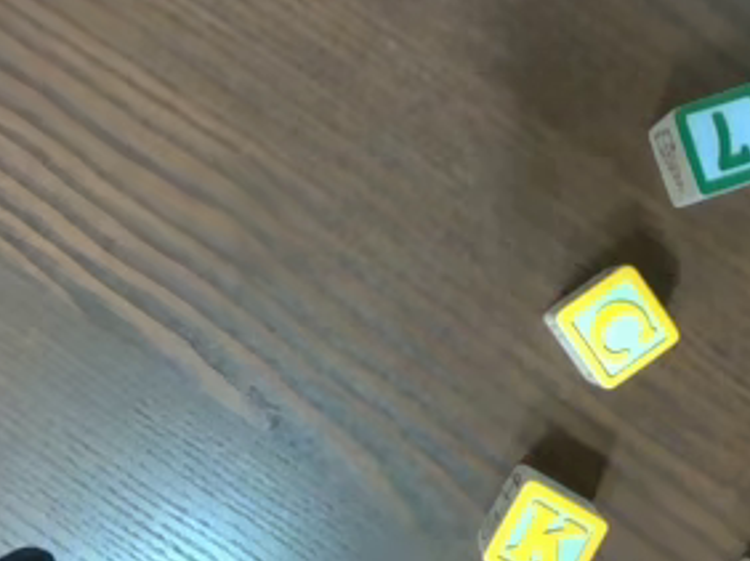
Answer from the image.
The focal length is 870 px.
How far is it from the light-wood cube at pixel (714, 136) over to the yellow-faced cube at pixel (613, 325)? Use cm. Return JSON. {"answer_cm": 7.0}
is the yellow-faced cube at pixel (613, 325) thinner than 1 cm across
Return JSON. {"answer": false}
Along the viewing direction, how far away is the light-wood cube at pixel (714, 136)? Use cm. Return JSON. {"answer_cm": 27.9}
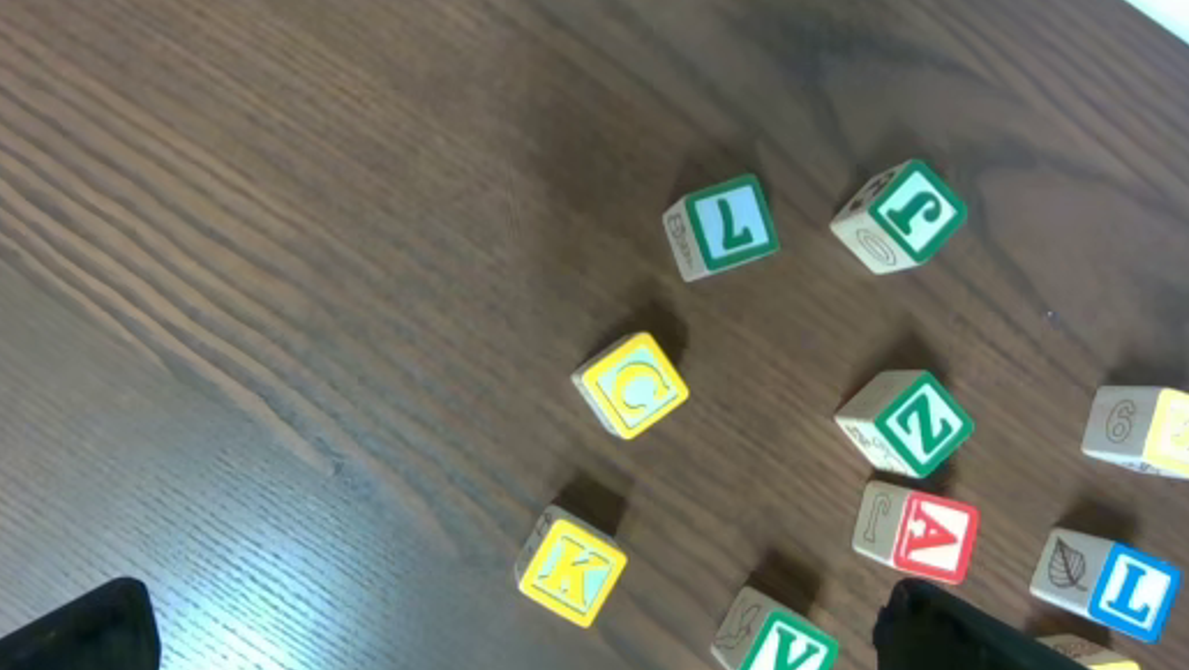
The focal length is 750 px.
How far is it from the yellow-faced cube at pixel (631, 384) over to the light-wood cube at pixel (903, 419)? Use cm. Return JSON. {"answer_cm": 10.5}
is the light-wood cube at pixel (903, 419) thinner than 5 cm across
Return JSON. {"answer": true}
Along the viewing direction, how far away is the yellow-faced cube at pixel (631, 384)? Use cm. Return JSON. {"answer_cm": 27.5}
